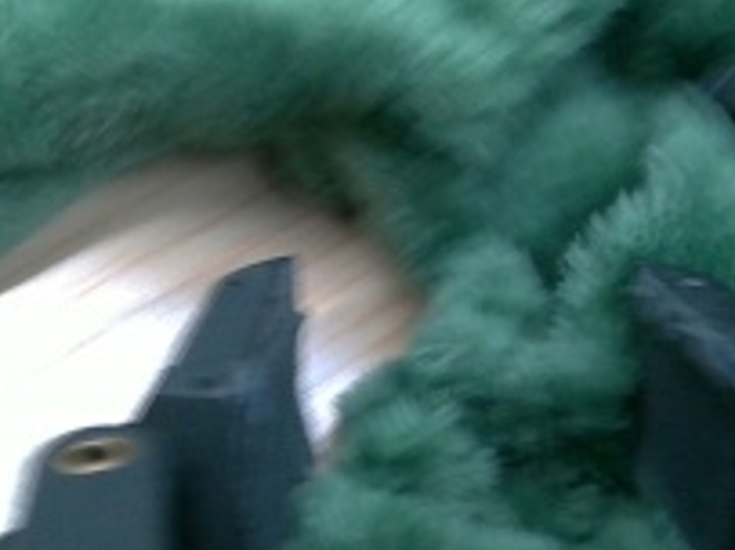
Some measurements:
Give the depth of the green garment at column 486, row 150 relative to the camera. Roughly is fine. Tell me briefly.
0.10m or so.
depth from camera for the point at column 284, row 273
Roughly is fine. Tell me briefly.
Estimated at 0.09m.
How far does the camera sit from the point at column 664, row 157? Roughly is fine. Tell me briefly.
It's roughly 0.09m from the lens.
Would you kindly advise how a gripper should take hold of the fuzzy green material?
Please close the jaws gently around a raised fold, then lift slowly so the soft material doesn't slip or snag.
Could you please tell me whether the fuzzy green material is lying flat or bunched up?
The fuzzy green material is bunched up in loose folds.
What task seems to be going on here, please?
Grasping a soft, fuzzy green item
